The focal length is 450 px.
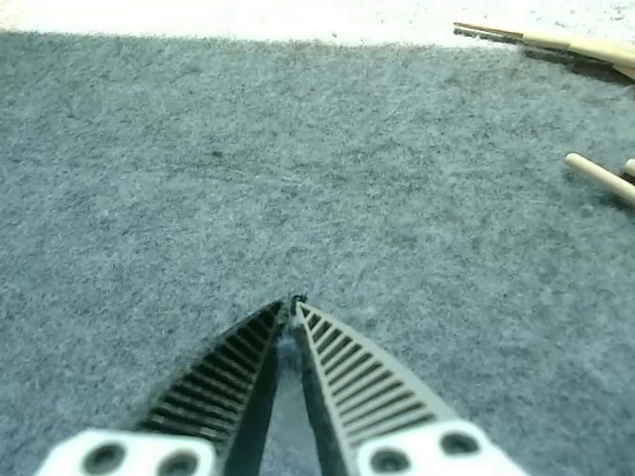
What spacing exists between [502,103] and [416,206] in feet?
0.22

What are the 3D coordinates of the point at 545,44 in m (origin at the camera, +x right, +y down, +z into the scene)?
(0.106, -0.090, 0.209)

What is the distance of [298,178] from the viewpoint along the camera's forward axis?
8.24 inches

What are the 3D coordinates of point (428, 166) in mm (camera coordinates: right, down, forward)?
(49, -32, 199)

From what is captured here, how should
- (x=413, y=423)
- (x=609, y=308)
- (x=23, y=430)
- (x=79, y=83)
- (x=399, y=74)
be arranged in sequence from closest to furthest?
(x=413, y=423), (x=609, y=308), (x=23, y=430), (x=399, y=74), (x=79, y=83)

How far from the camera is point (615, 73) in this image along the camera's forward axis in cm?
20.2

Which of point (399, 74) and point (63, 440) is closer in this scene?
point (63, 440)

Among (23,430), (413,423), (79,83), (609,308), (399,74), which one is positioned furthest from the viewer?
(79,83)

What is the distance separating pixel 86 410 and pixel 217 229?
0.09m

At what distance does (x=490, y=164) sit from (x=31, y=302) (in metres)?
0.21

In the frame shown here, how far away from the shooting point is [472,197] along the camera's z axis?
0.19 meters

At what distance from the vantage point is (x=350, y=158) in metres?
0.21

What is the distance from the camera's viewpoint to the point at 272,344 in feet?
0.37

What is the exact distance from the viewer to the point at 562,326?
0.16m

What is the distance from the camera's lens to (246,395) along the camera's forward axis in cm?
9.4

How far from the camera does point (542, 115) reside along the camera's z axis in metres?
0.20

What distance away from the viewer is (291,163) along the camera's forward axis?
21.4 centimetres

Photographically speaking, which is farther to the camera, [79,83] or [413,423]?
[79,83]

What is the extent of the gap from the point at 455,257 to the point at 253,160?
106 mm

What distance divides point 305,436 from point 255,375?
0.07 meters

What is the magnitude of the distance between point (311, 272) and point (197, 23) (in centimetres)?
18.5

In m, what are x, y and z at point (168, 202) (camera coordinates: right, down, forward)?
(-0.073, -0.017, 0.218)

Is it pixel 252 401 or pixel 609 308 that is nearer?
pixel 252 401
